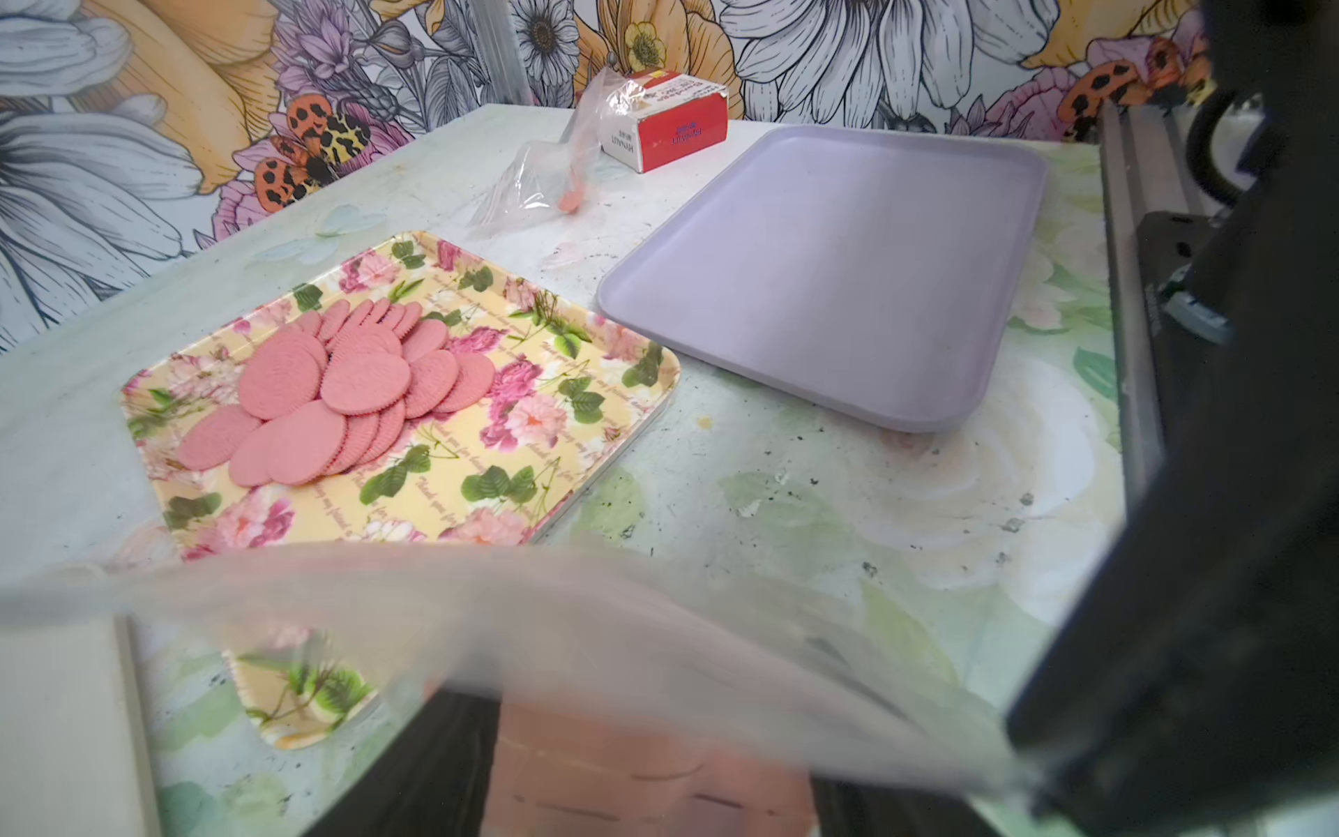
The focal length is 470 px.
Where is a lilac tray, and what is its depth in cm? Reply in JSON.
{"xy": [830, 274], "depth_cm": 30.3}
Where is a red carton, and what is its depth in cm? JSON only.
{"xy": [676, 117], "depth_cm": 43.7}
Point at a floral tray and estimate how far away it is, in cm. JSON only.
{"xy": [476, 478], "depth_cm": 22.8}
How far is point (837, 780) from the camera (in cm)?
7.9
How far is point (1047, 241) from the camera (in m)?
0.303
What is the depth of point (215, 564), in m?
0.203
